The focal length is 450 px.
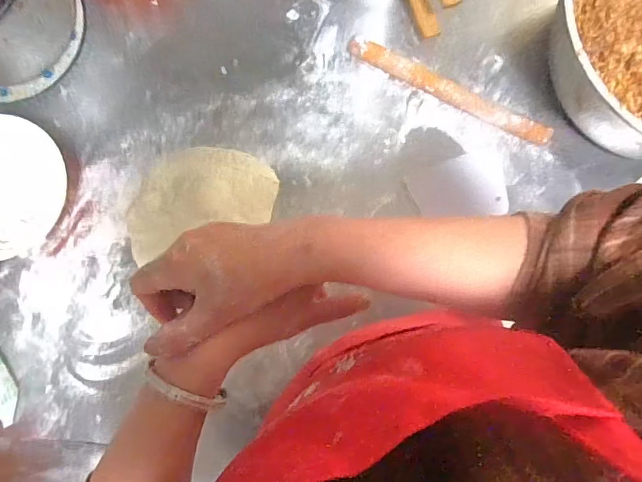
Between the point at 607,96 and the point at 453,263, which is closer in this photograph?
the point at 453,263

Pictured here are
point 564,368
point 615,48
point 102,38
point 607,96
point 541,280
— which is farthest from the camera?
point 102,38

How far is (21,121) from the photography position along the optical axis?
0.56 meters

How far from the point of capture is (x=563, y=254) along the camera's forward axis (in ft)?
0.83

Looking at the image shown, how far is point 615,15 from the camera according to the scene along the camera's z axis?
0.58m

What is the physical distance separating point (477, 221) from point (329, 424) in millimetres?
150

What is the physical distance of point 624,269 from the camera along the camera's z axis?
233 millimetres

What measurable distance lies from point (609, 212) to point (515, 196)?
0.39 meters

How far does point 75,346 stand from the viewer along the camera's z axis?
59.8cm

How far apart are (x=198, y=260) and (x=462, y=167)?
1.514ft

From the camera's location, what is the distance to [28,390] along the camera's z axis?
0.59 m

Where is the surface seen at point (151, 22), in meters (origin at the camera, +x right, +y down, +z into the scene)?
(-0.251, -0.321, 0.673)

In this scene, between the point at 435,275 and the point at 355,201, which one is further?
the point at 355,201

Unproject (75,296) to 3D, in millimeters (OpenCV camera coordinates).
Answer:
(-338, 77, 607)

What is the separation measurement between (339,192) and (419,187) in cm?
11.0

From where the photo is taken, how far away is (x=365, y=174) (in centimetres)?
63.2

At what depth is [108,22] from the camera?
2.176 feet

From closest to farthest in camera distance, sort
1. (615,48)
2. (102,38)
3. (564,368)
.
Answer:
1. (564,368)
2. (615,48)
3. (102,38)

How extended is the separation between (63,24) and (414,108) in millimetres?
502

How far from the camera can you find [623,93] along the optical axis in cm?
56.4

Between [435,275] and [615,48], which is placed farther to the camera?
[615,48]

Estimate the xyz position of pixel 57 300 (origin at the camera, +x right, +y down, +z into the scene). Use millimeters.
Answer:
(-363, 83, 606)

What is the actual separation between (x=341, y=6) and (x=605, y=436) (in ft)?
2.12
